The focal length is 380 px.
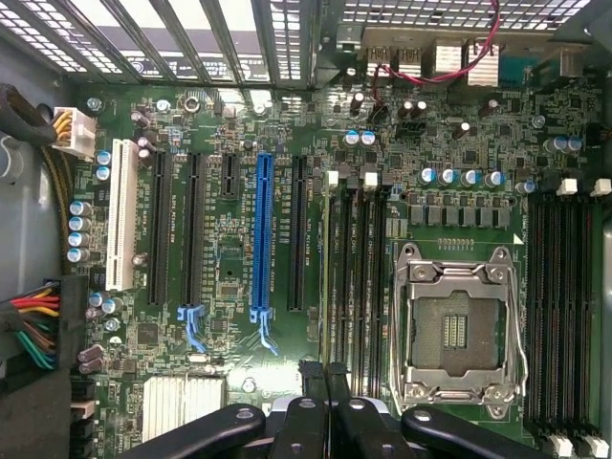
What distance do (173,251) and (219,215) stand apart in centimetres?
3.5

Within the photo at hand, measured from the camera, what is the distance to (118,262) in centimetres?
21.0

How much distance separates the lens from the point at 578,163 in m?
0.23

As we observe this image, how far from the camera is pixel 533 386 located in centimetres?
22.2

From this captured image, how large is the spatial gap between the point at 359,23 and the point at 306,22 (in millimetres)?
47

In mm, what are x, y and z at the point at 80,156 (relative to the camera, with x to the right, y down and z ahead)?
(-132, -46, 220)

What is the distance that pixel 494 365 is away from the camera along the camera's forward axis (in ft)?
0.73

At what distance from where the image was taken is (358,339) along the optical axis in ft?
0.73

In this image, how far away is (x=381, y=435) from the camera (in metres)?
0.08

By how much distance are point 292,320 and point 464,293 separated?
10.3 cm

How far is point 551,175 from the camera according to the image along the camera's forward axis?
0.748ft

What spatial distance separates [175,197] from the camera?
0.23m

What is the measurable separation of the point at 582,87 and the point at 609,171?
5.5 centimetres

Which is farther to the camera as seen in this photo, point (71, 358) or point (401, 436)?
point (71, 358)

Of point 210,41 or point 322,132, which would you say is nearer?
point 210,41

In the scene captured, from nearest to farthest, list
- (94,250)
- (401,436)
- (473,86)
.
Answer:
1. (401,436)
2. (473,86)
3. (94,250)

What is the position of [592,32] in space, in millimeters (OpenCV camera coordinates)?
(144, -102, 188)

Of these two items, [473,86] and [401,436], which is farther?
[473,86]

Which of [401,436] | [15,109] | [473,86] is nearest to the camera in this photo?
[401,436]

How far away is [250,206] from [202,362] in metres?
0.10

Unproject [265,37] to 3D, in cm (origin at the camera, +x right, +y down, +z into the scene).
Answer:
(-1.8, -9.0, 17.2)

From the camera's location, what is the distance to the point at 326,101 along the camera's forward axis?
0.752ft

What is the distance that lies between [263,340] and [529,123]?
0.21m
